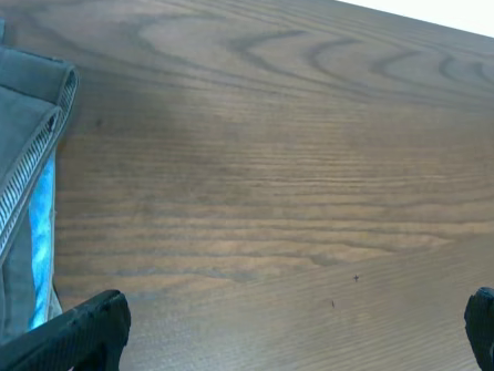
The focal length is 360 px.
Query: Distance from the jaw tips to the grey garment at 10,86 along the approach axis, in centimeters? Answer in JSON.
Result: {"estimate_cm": 16.7}
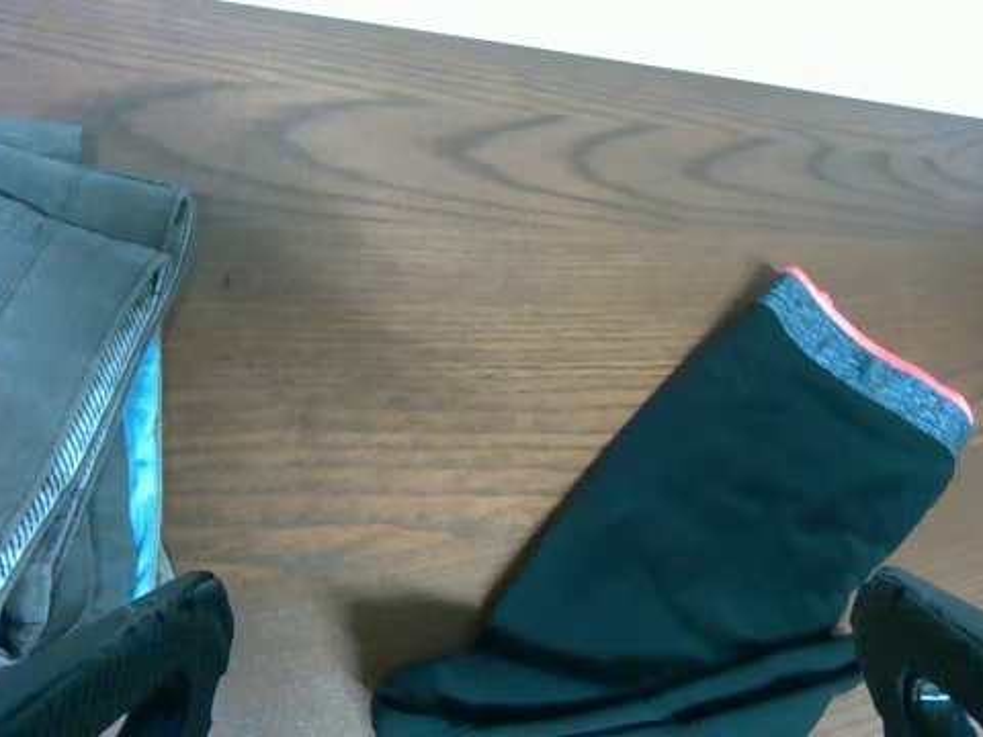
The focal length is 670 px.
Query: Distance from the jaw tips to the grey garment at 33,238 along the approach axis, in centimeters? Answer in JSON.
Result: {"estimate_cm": 17.7}
